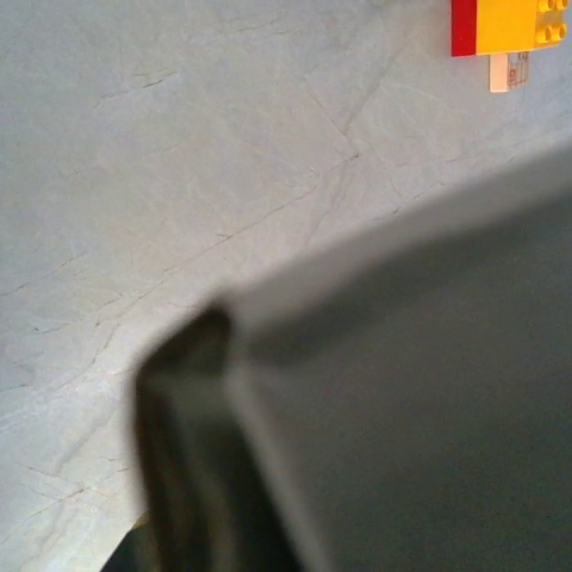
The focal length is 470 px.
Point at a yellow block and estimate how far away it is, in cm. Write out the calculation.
Position in the image: (510, 24)
Endpoints: (477, 27), (566, 27)
Apparent size = 566 - 477 = 89 px
True size ≈ 5.1 cm
Distance from the camera = focal length × true size / apparent size = 470 × 5.1 / 89 = 26.9 cm
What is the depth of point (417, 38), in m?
0.29
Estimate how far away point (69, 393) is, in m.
0.22
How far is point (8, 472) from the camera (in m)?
0.21
